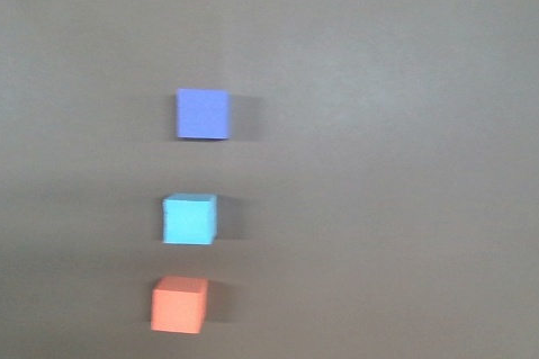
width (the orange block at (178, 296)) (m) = 0.07
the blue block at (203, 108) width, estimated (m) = 0.06
